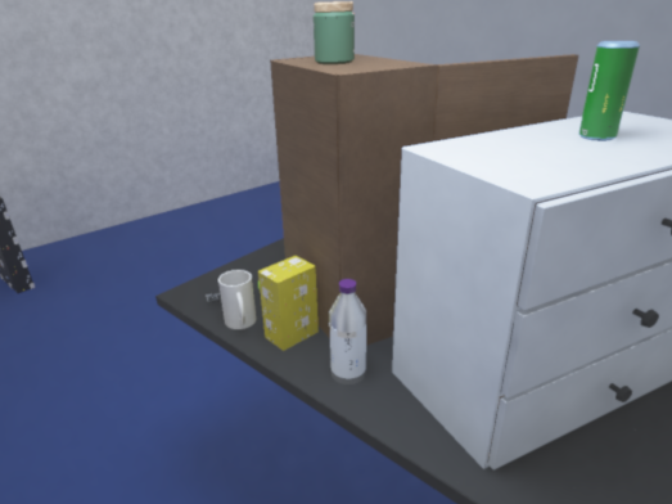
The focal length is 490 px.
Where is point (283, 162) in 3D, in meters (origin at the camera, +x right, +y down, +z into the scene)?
(-0.112, -0.190, 1.051)

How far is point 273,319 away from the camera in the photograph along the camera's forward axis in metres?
0.997

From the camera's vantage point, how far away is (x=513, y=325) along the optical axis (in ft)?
2.091

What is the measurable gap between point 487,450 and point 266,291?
491 mm

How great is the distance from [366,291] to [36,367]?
85.53 inches

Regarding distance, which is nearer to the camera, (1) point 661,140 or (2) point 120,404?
(1) point 661,140

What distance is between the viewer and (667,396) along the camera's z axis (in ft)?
2.883

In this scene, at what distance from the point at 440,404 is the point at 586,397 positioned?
0.737 ft

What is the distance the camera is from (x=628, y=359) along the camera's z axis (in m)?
0.792

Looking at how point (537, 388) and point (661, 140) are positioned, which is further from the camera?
point (661, 140)

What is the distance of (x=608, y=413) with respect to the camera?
0.845 meters

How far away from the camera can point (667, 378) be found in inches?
35.15

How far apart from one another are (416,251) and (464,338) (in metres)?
0.153

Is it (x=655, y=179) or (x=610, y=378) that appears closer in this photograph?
(x=655, y=179)

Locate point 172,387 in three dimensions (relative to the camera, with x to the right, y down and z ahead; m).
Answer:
(-0.760, 0.631, 2.248)

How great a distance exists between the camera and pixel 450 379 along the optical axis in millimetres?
773

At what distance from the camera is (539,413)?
729mm
